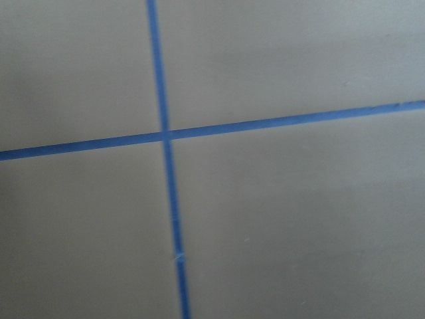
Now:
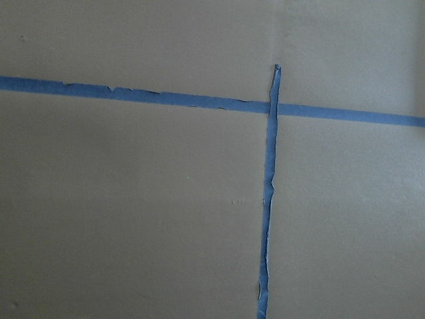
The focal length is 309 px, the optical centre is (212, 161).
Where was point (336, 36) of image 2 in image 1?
out of view
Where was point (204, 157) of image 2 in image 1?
out of view
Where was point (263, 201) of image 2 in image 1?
out of view
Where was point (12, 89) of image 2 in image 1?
[339, 117]
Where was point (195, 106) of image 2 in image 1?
out of view
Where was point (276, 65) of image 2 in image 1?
out of view
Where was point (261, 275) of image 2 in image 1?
out of view
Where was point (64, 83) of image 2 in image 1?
[367, 106]
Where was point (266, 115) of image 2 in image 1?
out of view
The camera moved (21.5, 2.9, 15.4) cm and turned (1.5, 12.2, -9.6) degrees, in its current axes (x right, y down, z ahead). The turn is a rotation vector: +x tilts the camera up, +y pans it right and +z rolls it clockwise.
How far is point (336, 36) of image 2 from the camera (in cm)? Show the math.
Same point in image 1: out of view, so can't triangulate
Depth by eye: about 28.5 cm
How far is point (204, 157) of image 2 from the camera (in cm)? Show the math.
Same point in image 1: out of view, so can't triangulate
Depth by eye: about 25.8 cm
